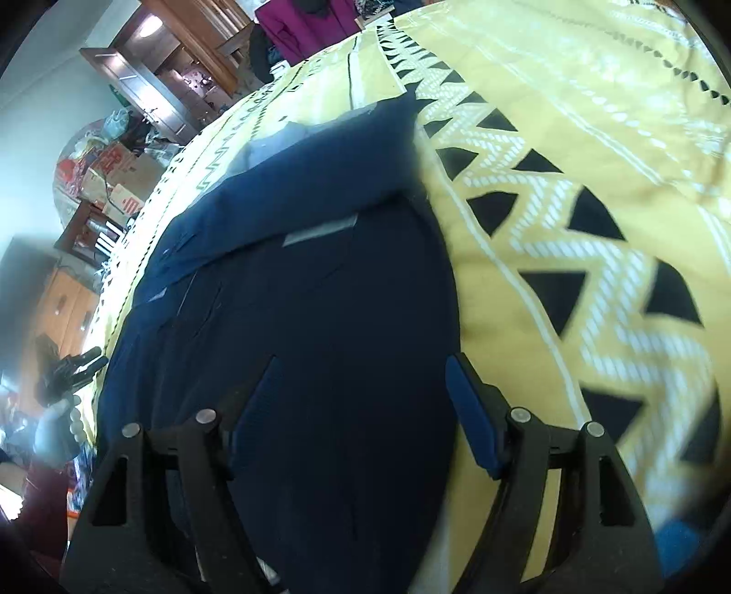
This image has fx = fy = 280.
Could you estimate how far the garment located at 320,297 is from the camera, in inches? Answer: 7 in
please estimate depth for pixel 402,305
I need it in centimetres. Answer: 15 cm
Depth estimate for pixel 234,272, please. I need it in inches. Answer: 10 in
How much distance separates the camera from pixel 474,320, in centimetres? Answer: 13 cm
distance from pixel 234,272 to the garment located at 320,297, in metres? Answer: 0.12 m
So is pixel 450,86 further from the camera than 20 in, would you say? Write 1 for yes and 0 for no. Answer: 0
